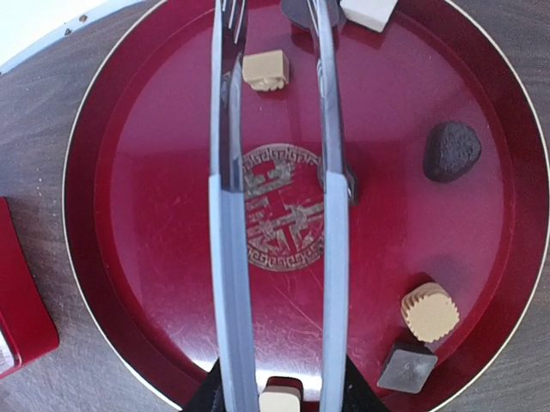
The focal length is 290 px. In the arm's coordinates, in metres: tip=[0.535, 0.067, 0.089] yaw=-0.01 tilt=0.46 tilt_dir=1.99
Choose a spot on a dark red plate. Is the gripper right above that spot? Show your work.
Dark red plate: pixel (470, 233)
Spot straight below the gripper: (308, 300)
Offset right in the picture ≈ 0.094 m
Offset up in the picture ≈ 0.037 m
Picture right, in the arm's axes = (cos(yaw), sin(yaw)) = (cos(-0.01), sin(-0.01)) = (1.000, -0.010)
Picture up, in the arm's axes = (-sin(yaw), cos(yaw)) = (0.010, 1.000)
Move = offset right × picture right + offset up × picture up = 0.094 × (1.000, -0.010) + 0.037 × (0.010, 1.000) = (0.094, 0.036) m
Target = tip + move = (0.535, 0.067) + (0.094, 0.036) = (0.629, 0.103) m
Length of the move = √(0.094² + 0.036²) = 0.101 m
Lined up (within 0.02 m)? 0.101 ≥ 0.02, so no
